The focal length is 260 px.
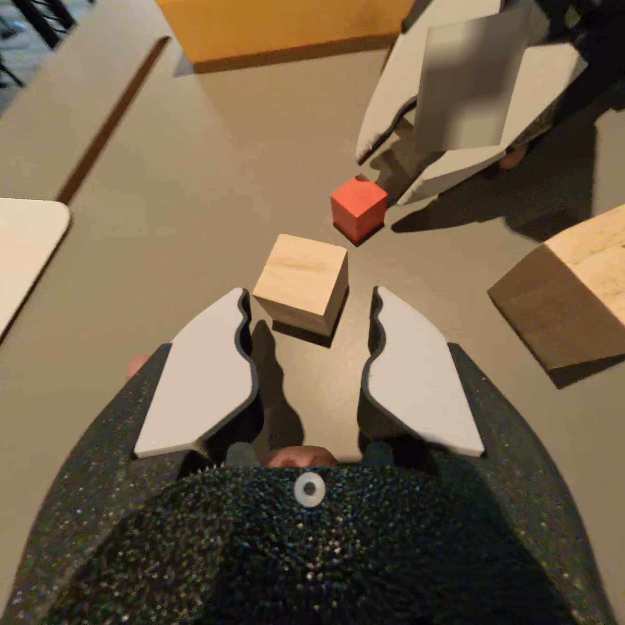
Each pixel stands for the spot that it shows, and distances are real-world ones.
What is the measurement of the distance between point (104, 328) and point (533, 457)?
234 mm

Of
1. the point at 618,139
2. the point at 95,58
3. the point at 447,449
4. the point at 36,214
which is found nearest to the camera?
the point at 447,449

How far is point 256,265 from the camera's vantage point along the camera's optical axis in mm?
185

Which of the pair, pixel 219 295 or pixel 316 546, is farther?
pixel 219 295

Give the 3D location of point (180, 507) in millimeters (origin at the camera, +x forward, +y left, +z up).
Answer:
(47, 24, -35)

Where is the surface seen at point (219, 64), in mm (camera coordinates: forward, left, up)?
(283, 101, 268)

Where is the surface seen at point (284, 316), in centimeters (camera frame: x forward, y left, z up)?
(14.8, 1.6, -0.2)

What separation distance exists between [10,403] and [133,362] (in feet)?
0.300

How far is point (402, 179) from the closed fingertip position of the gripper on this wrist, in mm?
122

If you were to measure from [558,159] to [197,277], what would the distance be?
265 millimetres

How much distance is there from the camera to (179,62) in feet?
0.971

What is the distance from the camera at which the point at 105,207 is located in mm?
228

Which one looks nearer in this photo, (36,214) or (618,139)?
(618,139)

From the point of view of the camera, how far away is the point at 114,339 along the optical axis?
0.180 m

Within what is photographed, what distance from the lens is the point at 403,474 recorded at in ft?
0.172

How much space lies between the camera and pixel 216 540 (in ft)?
0.142

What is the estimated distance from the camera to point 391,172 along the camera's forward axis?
0.649 ft

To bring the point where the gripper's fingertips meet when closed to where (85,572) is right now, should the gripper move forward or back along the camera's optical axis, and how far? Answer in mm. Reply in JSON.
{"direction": "back", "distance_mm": 104}

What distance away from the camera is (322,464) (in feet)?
0.390

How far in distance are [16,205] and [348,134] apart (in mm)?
306

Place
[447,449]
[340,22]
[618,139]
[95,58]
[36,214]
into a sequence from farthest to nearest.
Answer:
[95,58] > [340,22] > [36,214] > [618,139] > [447,449]

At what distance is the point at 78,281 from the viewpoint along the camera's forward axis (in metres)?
0.203

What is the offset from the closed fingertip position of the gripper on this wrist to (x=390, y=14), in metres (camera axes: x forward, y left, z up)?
(0.101, -0.073, 0.269)

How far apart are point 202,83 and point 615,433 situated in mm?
422

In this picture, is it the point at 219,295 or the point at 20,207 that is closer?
the point at 219,295

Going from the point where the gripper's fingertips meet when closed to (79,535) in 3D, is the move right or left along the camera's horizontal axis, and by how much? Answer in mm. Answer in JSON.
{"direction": "left", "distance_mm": 41}

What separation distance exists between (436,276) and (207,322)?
0.136 m
